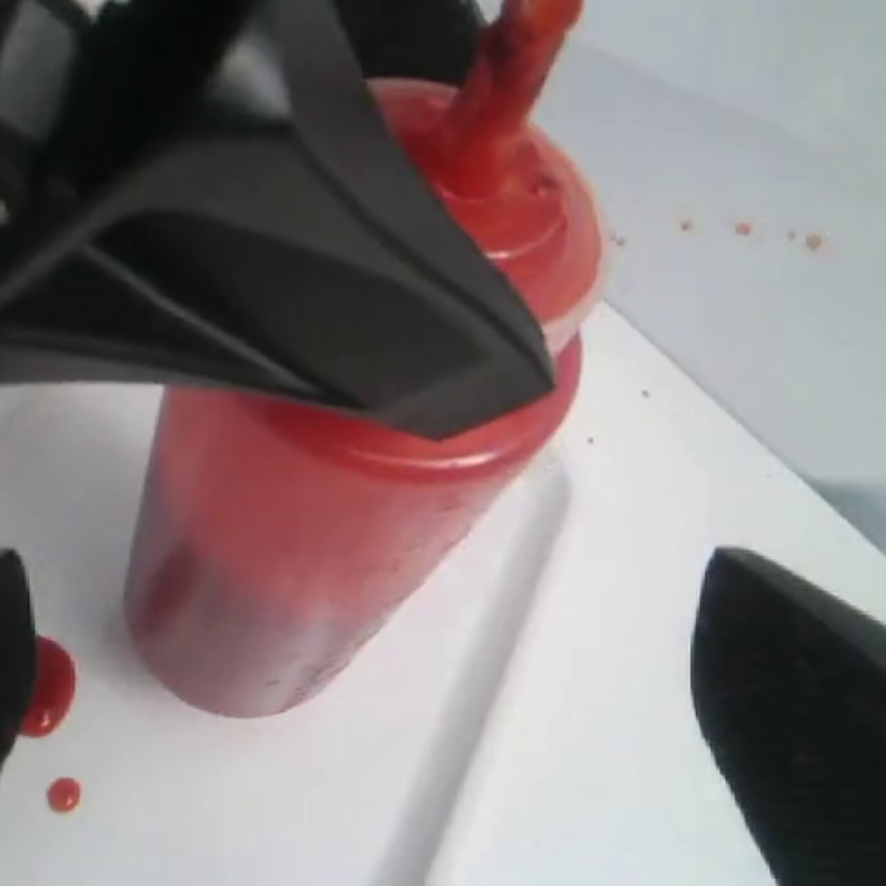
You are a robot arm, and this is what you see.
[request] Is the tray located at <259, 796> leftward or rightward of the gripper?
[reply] left
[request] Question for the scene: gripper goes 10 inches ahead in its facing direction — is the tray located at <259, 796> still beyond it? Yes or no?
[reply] no
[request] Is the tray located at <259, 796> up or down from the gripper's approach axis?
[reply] down
